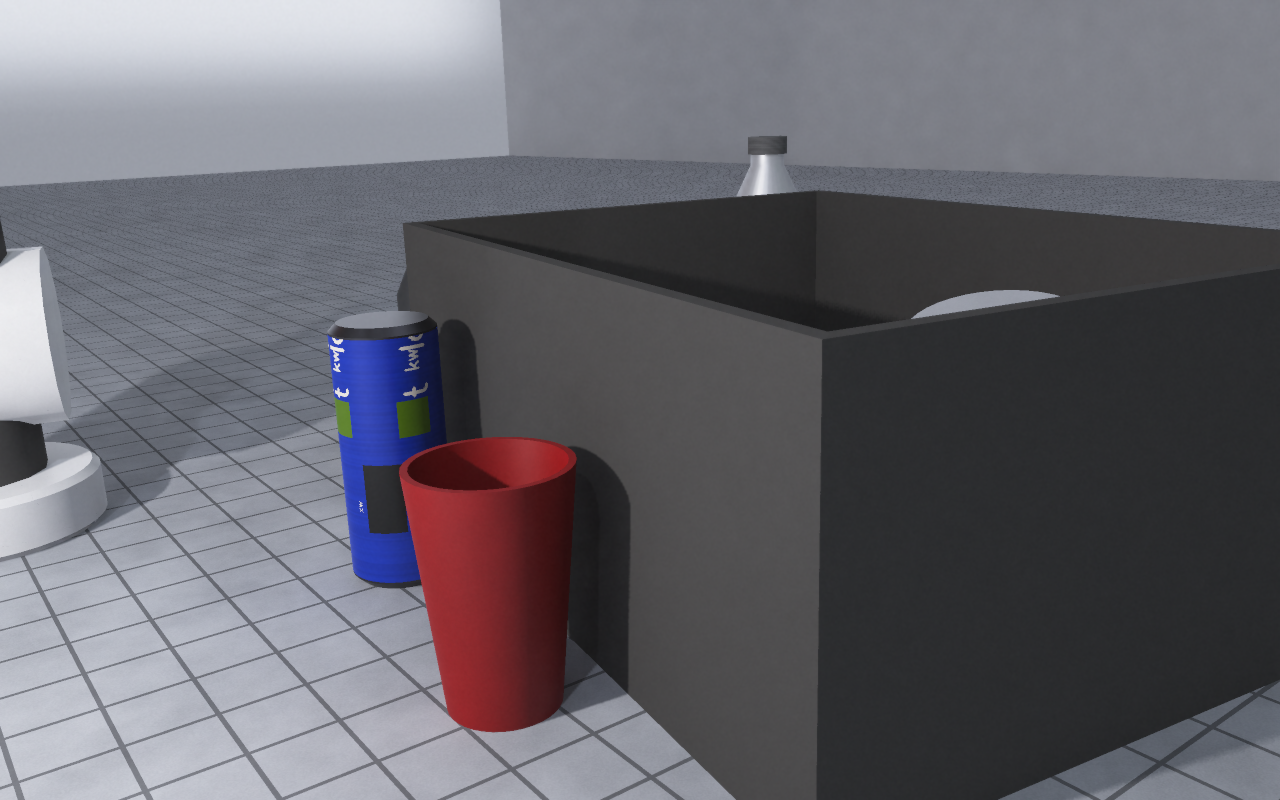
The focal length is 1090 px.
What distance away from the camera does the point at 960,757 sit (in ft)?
1.168

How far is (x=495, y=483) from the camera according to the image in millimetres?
448

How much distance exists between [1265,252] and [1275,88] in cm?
261.2

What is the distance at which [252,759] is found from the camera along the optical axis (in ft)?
1.336

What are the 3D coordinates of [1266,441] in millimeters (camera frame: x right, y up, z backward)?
(230, -15, -398)

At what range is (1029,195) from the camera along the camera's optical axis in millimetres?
2525

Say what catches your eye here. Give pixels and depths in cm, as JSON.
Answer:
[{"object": "cup", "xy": [495, 573], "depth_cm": 39.5}]

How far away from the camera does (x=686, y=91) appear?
14.433 ft

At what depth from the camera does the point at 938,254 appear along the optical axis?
0.661m

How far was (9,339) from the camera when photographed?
1.925ft

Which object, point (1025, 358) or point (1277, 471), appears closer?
point (1025, 358)

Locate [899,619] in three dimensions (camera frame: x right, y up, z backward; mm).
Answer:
(79, -66, -329)

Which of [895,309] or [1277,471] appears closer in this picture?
[1277,471]

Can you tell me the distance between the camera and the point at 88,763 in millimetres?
408

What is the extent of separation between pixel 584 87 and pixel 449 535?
15.760 feet

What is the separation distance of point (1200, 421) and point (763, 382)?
169 mm

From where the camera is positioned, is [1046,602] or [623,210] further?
[623,210]

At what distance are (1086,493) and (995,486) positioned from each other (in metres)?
0.043
